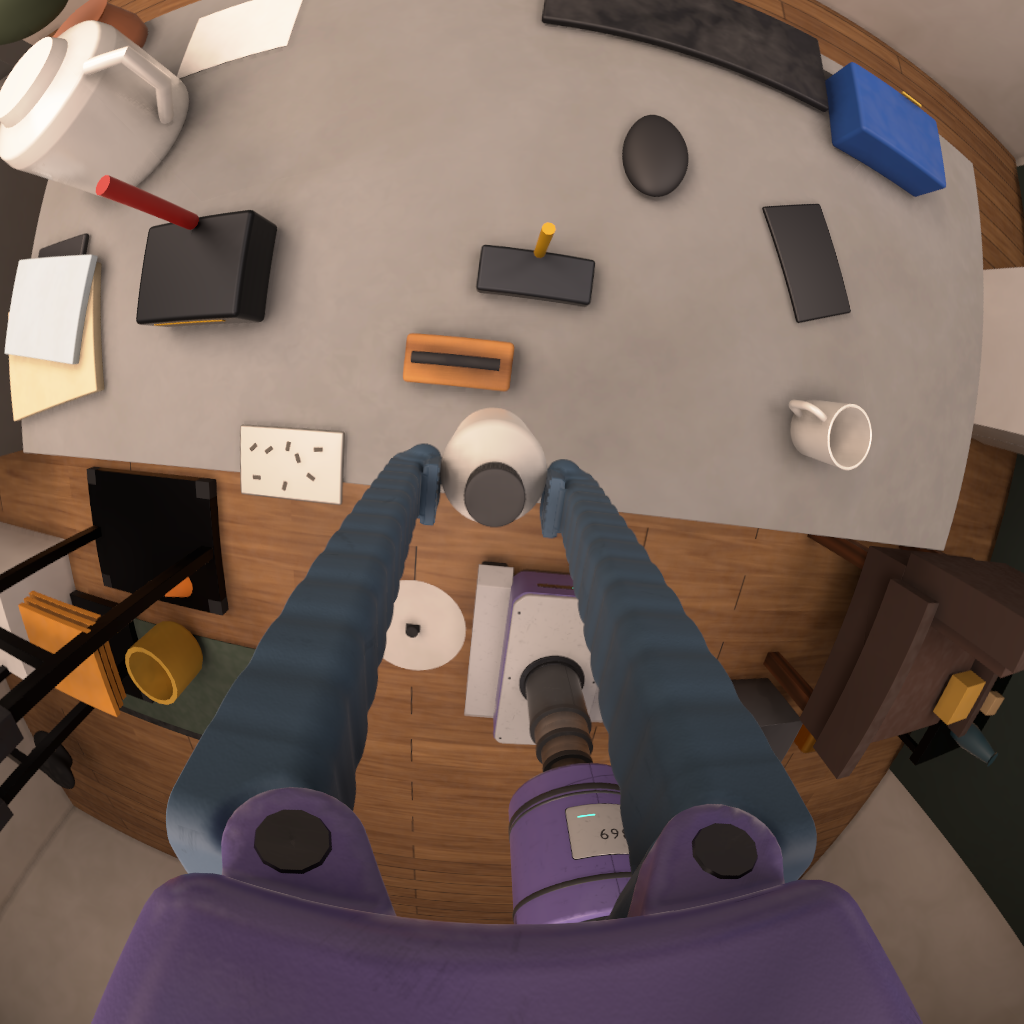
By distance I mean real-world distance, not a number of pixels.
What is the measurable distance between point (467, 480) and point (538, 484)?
5.8cm

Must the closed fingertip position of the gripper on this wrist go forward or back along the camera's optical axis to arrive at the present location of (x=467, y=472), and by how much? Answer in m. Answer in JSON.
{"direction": "back", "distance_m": 0.037}

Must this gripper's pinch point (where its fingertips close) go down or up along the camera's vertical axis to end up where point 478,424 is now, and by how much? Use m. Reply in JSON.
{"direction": "up", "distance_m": 0.039}

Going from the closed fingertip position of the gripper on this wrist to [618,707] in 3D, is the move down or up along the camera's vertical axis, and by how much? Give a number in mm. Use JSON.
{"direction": "down", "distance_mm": 63}

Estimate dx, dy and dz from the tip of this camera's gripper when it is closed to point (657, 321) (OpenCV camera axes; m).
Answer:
(0.202, -0.231, 0.237)

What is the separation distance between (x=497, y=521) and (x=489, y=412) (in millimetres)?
130

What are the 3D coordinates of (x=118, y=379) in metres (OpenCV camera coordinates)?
(-0.624, -0.210, 0.518)

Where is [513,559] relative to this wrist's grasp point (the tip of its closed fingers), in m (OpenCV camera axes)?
(0.018, 0.165, 1.141)

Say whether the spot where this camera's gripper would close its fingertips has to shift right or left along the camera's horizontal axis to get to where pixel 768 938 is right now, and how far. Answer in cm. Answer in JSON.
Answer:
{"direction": "right", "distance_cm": 3.7}

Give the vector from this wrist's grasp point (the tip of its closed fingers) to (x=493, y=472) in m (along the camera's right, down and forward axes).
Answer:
(0.004, -0.005, -0.072)

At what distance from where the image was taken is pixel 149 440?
1.806 feet

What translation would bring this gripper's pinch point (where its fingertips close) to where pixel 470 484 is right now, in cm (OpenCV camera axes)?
(-0.8, 0.1, -7.1)

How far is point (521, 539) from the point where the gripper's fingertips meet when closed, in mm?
1128

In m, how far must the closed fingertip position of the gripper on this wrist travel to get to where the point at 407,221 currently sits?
0.417

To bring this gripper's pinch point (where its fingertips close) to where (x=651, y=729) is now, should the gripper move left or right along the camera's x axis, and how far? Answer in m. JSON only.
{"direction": "right", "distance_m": 0.040}

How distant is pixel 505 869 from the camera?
6.482ft

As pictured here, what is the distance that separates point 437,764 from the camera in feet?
5.574

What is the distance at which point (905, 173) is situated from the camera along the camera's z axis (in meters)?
0.411

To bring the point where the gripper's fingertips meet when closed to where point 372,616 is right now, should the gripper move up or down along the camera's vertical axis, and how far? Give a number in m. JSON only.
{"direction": "down", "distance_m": 0.041}

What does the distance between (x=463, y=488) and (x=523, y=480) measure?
0.117 ft
